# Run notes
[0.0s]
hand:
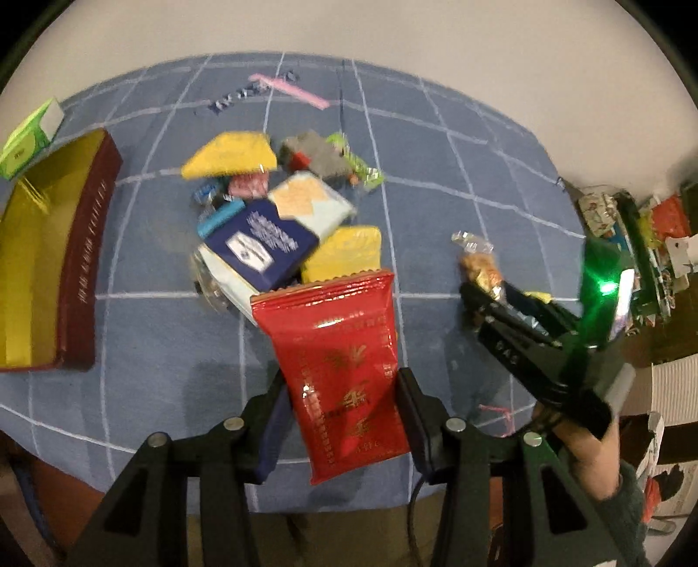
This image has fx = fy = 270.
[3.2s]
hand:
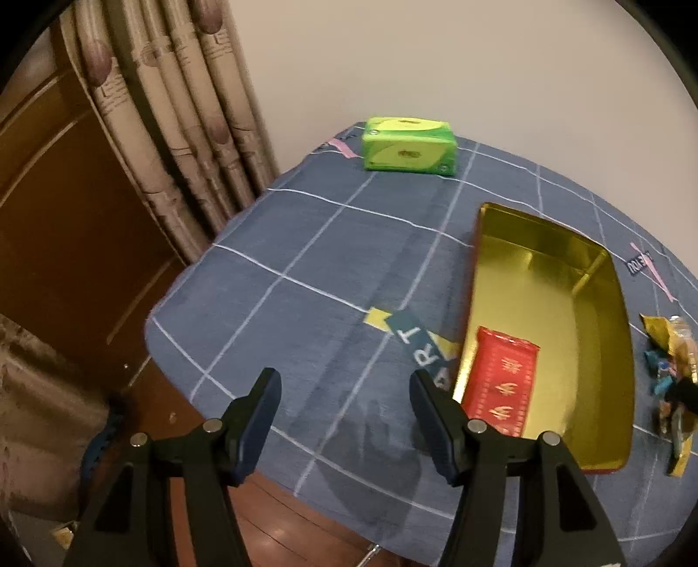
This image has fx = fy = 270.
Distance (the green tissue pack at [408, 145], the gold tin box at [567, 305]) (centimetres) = 28.6
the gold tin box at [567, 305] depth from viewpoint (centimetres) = 21.3
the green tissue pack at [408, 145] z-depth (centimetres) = 31.8
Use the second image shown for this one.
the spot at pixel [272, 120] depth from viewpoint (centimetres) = 63.7
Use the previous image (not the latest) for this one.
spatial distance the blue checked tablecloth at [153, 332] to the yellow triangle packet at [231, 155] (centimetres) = 15.3
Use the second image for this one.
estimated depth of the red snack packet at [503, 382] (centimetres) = 17.5
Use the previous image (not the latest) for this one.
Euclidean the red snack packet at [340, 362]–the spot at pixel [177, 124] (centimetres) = 32.6
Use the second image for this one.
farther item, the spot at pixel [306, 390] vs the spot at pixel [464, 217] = spot at pixel [464, 217]
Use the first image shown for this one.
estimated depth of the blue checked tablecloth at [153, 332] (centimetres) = 17.0
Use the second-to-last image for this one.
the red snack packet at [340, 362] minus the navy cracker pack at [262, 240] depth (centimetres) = -6.1
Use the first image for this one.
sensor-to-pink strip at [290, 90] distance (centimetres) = 27.1
